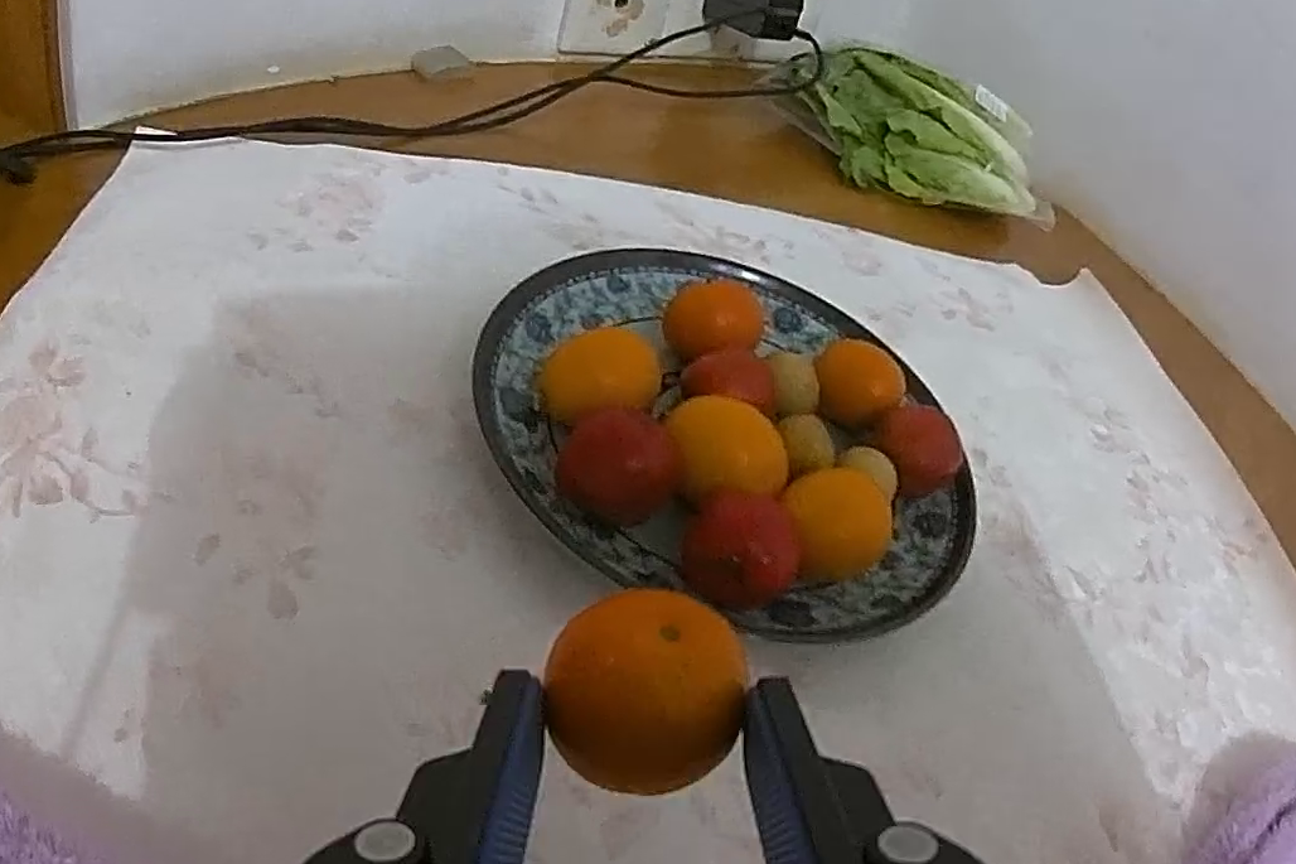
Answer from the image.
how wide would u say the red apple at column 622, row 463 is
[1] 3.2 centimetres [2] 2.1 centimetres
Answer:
1
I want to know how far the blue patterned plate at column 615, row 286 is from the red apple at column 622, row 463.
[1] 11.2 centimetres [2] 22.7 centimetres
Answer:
1
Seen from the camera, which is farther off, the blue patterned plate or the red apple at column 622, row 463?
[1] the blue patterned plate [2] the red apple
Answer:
1
